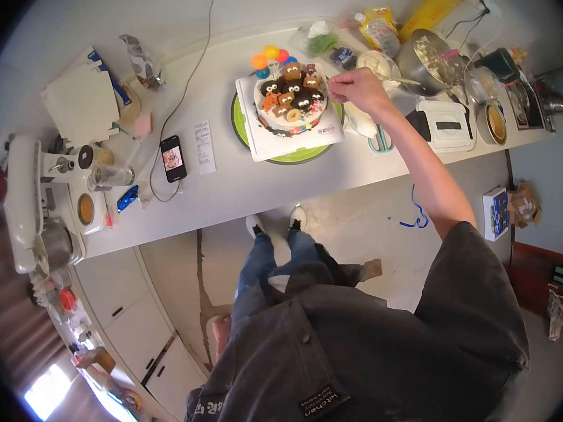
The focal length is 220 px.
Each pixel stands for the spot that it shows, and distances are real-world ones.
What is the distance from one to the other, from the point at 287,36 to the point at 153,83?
49.8 cm

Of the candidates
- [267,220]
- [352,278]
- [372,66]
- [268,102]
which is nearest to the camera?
[268,102]

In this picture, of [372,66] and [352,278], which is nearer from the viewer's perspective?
[352,278]

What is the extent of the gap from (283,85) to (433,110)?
46.6 centimetres

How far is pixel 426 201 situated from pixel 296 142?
32.6cm

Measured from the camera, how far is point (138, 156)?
0.63 meters

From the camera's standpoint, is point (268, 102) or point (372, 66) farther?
point (372, 66)

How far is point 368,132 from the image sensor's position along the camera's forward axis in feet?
2.02

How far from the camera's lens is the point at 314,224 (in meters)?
1.49

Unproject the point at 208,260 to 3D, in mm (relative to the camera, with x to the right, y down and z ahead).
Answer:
(-545, 367, 1515)

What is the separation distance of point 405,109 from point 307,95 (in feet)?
1.84

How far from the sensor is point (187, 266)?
1.46 m

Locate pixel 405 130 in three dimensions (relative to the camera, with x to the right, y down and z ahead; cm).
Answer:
(18.9, -12.3, 27.5)

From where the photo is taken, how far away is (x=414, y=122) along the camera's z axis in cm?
54.0

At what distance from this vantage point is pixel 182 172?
25.13 inches

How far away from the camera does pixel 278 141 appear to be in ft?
1.65

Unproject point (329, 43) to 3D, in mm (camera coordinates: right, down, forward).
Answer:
(153, -575, 563)

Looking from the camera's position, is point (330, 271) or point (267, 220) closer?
point (330, 271)

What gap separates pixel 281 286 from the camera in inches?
19.69

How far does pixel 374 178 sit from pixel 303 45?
1.755 ft

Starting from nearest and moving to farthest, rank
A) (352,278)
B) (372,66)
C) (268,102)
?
(268,102) → (352,278) → (372,66)

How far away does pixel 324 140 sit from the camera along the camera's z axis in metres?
0.51

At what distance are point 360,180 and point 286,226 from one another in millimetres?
788
